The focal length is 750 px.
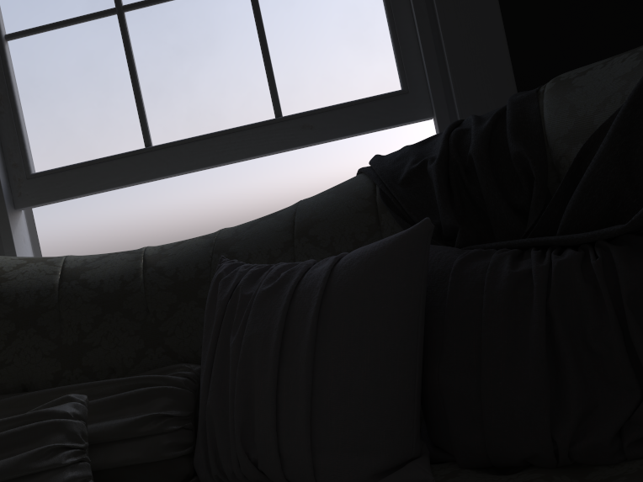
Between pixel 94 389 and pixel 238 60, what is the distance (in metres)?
1.19

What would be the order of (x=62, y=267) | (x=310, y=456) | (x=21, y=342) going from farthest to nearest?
(x=62, y=267)
(x=21, y=342)
(x=310, y=456)

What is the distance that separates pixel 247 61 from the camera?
2346 mm

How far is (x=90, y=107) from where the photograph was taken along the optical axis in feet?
7.85

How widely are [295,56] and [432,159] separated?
0.86 meters

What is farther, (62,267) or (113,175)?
(113,175)

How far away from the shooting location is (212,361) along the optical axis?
1462mm

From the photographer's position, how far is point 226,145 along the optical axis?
2329 mm

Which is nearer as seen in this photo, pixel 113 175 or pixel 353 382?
pixel 353 382

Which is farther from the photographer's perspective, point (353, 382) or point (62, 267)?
point (62, 267)

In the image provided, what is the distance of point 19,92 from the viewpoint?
94.9 inches

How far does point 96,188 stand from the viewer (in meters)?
2.37

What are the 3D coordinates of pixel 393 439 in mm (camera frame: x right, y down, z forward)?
(120, 332, 1246)

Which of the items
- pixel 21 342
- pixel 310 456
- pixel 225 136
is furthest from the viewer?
pixel 225 136

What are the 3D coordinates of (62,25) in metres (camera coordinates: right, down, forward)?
(-0.83, -0.69, 2.39)

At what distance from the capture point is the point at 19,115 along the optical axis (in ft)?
7.86

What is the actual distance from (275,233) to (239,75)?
791 mm

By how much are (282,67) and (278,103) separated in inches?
4.5

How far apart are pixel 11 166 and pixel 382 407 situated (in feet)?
5.47

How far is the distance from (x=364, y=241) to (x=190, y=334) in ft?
1.47

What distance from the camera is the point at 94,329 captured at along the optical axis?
1.72 m

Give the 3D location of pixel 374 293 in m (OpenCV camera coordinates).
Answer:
(0.09, 0.09, 1.30)

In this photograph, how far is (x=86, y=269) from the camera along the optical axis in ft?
6.00
